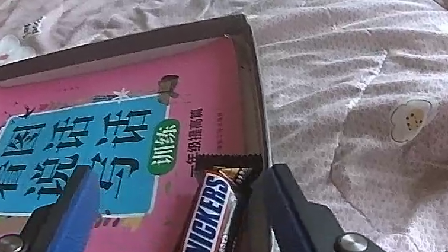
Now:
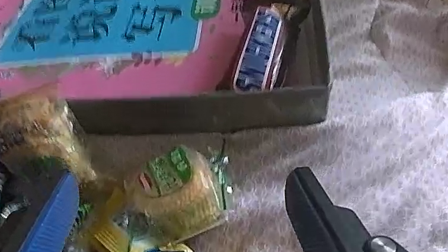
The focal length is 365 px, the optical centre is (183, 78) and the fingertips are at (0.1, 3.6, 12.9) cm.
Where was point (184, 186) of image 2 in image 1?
out of view
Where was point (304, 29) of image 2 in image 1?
[257, 188]
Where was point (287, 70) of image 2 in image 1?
[236, 241]
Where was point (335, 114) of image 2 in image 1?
out of view
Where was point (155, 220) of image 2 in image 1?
out of view
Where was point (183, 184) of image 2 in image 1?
out of view
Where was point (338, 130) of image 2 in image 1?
out of view
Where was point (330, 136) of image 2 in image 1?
out of view
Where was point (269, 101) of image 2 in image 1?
out of view
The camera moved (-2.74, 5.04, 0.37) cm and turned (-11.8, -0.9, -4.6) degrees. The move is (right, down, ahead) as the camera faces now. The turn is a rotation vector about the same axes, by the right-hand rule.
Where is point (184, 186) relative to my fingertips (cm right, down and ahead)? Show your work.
In image 1: out of view, so can't triangulate
Estimated depth ≈ 14.0 cm
Right of the camera ≈ 0.0 cm
Down from the camera ≈ 4.3 cm
From the fingertips = (right, down, depth) − fingertips = (0.0, 4.3, 14.0) − (0.1, 3.6, 12.9) = (-0.1, 0.7, 1.1) cm
Would closing now pinch that exact spot? maybe
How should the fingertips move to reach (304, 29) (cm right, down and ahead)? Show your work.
In image 1: (257, 188)
Lens distortion: too large to triangulate
Estimated depth ≈ 19.4 cm
Right of the camera ≈ 6.7 cm
Down from the camera ≈ -2.7 cm
From the fingertips = (right, down, depth) − fingertips = (6.7, -2.7, 19.4) − (0.1, 3.6, 12.9) = (6.6, -6.3, 6.5) cm
Would closing now pinch that exact spot? no
